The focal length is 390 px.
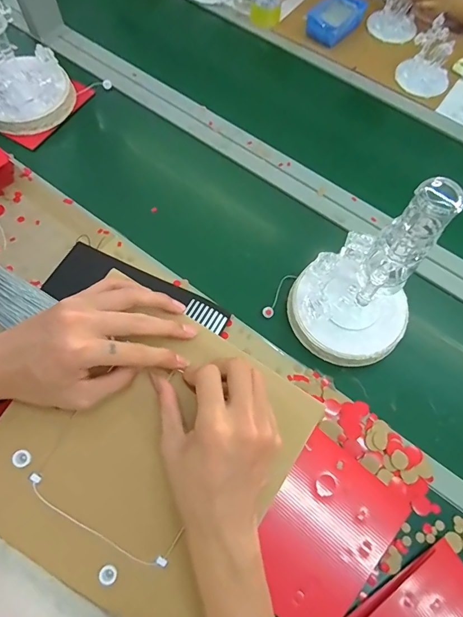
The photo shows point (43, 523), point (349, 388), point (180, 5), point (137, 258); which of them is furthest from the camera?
point (180, 5)

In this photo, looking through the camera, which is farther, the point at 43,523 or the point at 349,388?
the point at 349,388

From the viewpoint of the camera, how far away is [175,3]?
1174 mm

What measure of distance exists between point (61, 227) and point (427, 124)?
896 mm

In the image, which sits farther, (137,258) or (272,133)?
(272,133)

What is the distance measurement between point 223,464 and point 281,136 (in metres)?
1.25

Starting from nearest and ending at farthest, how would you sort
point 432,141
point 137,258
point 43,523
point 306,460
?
point 43,523
point 306,460
point 137,258
point 432,141

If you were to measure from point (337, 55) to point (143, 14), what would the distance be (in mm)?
613

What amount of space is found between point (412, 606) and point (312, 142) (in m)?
1.20

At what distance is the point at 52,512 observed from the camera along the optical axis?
29.7 cm

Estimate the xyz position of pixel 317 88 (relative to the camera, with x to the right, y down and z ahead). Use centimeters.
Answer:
(25.1, -63.8, 115.5)

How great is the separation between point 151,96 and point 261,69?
41.1cm

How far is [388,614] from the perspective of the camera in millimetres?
526

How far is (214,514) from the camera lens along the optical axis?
254 millimetres

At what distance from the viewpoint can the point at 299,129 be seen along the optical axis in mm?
1258

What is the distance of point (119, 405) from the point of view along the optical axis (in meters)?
0.32

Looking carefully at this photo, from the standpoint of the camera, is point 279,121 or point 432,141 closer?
point 432,141

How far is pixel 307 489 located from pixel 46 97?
0.95 m

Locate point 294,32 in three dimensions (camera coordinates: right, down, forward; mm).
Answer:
(169, -733, 1061)

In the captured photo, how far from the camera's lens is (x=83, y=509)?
11.96 inches

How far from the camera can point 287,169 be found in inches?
34.20

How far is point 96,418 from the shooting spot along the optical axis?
0.31 m

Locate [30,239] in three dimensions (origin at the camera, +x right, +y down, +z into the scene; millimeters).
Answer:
(-396, -134, 778)
